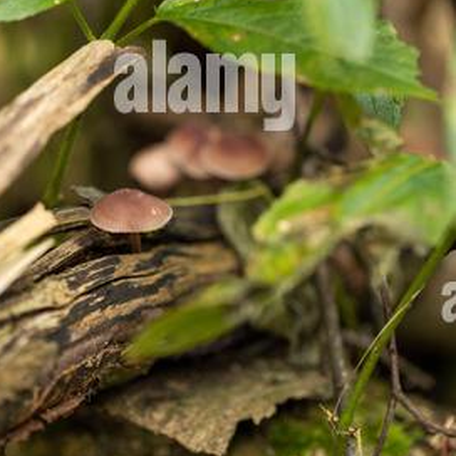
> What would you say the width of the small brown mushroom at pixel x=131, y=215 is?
0.020 meters.
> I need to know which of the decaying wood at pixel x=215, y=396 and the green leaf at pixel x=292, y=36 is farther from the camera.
The decaying wood.
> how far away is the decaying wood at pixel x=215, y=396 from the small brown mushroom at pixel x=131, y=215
0.068 meters.
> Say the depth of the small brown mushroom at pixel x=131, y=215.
0.344 meters.
